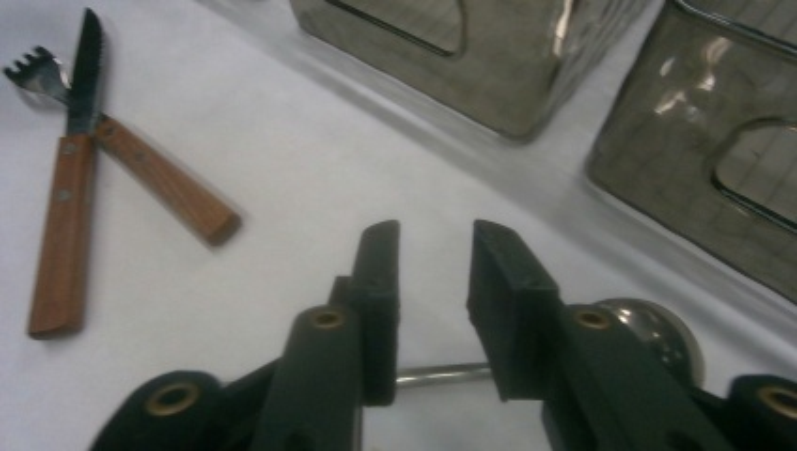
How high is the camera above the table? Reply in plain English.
The lens's height over the table is 0.148 m.
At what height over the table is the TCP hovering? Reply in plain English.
To bring its tips level with the table, the hand must descend 0.044 m.
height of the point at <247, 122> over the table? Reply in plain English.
Measured up from the table, the point at <247, 122> is at 0.000 m.
